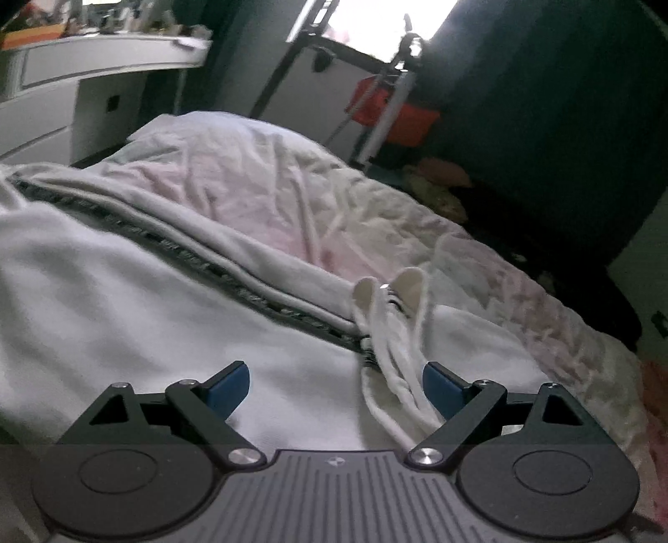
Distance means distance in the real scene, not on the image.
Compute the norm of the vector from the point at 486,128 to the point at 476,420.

1671 millimetres

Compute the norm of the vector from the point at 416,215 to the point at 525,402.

529 millimetres

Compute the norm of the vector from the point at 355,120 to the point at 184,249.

1084 millimetres

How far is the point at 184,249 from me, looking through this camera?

218 millimetres

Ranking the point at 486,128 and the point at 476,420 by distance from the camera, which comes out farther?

the point at 486,128

